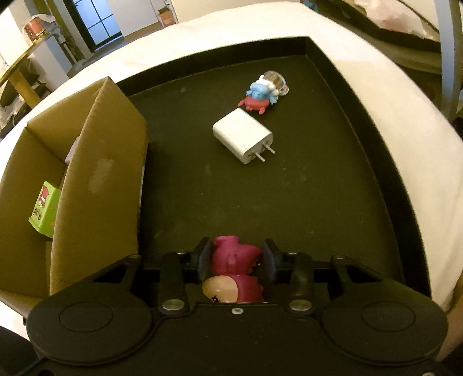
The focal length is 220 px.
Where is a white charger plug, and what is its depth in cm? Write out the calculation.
Position in the image: (243, 140)
Edges: (231, 152), (259, 122)
Size in pixels = √((259 − 231)² + (152 − 122)²) = 41 px
Actual size ≈ 3.8 cm
Depth = focal length × actual size / size in pixels = 220 × 3.8 / 41 = 20.4 cm
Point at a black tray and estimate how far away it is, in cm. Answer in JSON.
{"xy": [381, 146], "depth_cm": 15.5}
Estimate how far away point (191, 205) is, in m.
0.18
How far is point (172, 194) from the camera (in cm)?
19.2
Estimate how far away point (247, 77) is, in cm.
25.4
